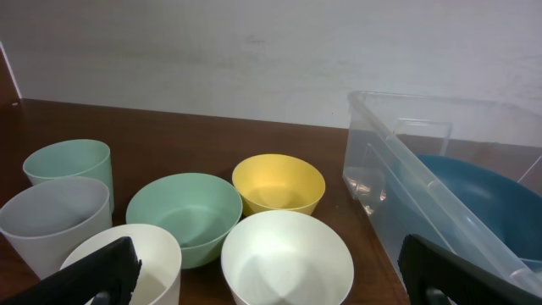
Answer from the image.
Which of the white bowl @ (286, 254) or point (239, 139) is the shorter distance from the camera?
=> The white bowl @ (286, 254).
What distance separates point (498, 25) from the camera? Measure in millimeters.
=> About 523 millimetres.
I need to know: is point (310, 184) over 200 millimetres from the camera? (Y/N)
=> Y.
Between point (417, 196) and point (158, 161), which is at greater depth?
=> Point (158, 161).
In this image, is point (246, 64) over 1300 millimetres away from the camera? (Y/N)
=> N.
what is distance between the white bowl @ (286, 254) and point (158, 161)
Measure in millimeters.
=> About 269 millimetres.
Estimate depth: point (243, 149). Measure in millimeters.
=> About 504 millimetres.
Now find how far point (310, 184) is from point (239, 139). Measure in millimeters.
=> About 211 millimetres.
